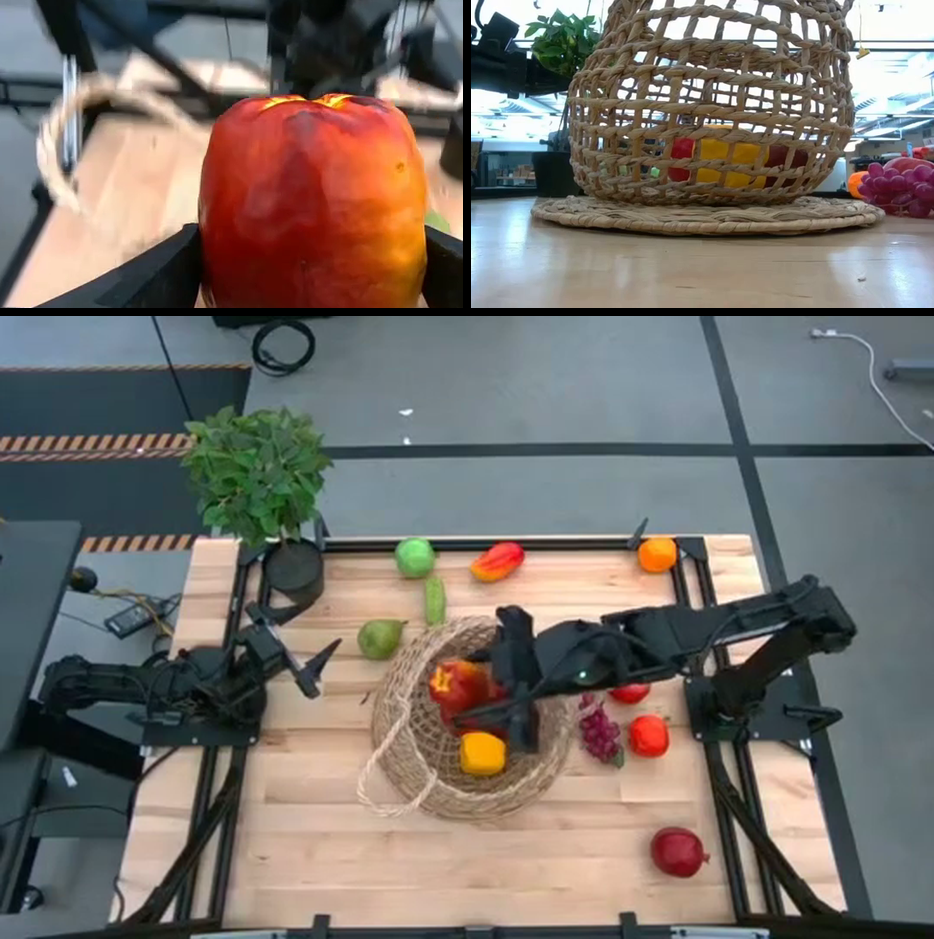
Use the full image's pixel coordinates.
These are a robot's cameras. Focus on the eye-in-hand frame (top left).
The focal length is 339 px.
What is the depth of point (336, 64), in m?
0.40
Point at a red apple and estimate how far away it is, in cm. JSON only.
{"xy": [312, 215], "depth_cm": 7.5}
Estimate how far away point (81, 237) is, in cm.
43.9
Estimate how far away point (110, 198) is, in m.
0.48
